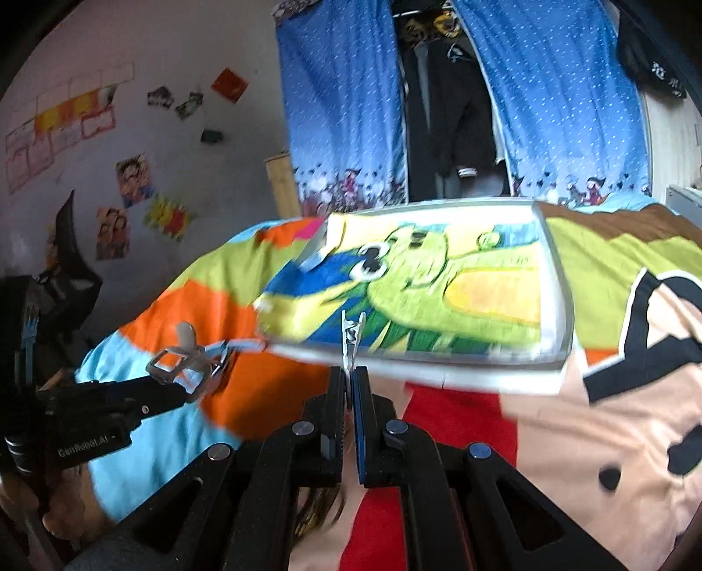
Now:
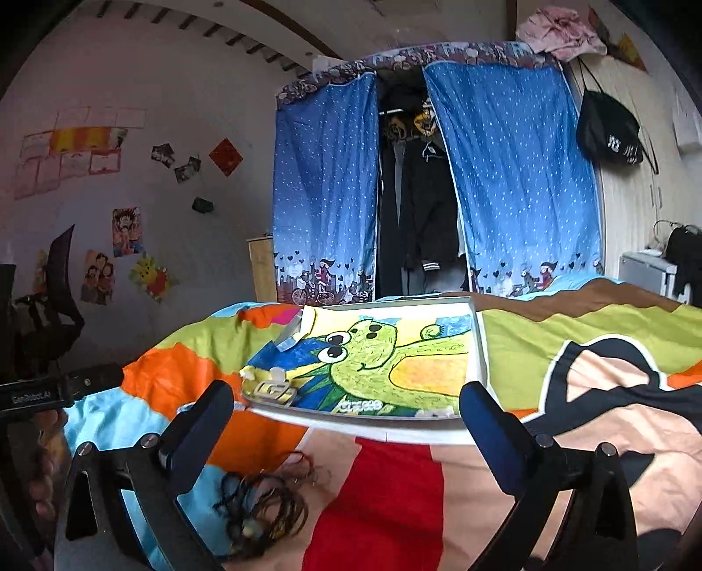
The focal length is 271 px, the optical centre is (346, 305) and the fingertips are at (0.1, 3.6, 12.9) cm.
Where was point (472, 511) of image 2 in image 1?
[553, 490]
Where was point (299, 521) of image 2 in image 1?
[333, 509]
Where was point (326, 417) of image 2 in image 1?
[366, 356]
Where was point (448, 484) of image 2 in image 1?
[523, 450]
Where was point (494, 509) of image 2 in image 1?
[577, 488]
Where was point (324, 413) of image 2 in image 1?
[363, 350]
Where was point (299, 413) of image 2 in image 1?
[331, 351]
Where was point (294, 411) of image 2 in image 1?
[324, 349]
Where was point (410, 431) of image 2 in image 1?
[474, 375]
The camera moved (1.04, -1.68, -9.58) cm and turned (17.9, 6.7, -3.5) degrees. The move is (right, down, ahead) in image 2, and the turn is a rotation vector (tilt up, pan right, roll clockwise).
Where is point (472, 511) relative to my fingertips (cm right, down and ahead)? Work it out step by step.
In image 1: (553, 490)
Lens distortion: too large to triangulate
Estimated depth ≈ 18.5 cm
Right of the camera ≈ 12.4 cm
Down from the camera ≈ 20.2 cm
From the fingertips = (right, down, depth) − fingertips = (12.4, 20.2, 18.5) − (0.1, 3.6, 12.9) = (12.3, 16.6, 5.6) cm
Between the fingers? no
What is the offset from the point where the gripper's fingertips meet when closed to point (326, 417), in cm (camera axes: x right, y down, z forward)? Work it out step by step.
In image 1: (366, 356)
Lens distortion: too large to triangulate
Estimated depth ≈ 33.4 cm
Right of the camera ≈ -2.6 cm
Down from the camera ≈ 14.7 cm
From the fingertips = (right, down, depth) − fingertips = (-2.6, 14.7, 33.4) − (0.1, 3.6, 12.9) = (-2.7, 11.1, 20.5) cm
Between the fingers? no
